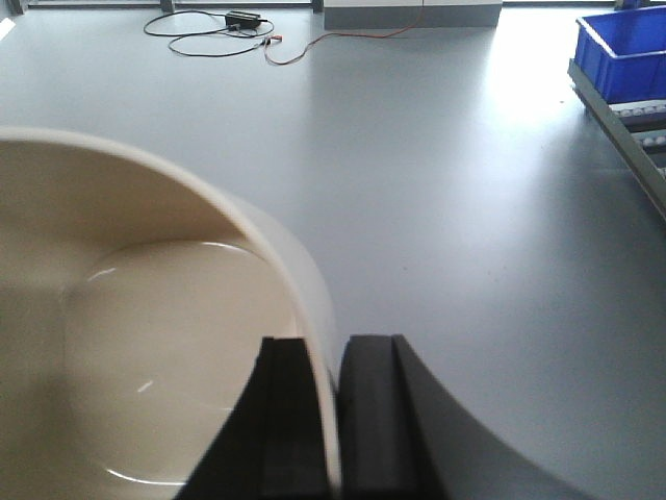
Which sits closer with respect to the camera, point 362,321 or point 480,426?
point 480,426

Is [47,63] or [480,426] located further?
[47,63]

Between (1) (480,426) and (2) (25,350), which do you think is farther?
(2) (25,350)

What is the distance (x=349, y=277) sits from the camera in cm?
142.5

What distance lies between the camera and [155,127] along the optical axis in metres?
2.002

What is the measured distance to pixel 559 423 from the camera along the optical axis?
1.115 meters

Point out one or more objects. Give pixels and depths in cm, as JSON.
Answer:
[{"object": "white bin", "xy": [157, 314], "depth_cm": 18.2}]

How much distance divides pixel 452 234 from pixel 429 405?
58.87 inches

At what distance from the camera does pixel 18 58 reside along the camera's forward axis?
8.055 feet

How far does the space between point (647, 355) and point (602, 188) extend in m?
0.653

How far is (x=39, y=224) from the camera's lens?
154mm

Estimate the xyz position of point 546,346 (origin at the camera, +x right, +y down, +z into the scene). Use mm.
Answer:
(515, 276, 1255)

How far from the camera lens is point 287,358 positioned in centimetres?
10.5

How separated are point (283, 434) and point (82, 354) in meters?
0.122

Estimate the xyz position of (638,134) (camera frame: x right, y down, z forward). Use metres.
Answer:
(0.940, -0.302, 1.605)

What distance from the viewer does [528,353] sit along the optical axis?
1.241m

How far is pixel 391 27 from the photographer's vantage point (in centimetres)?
267.0

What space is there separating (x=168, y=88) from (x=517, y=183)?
4.926ft
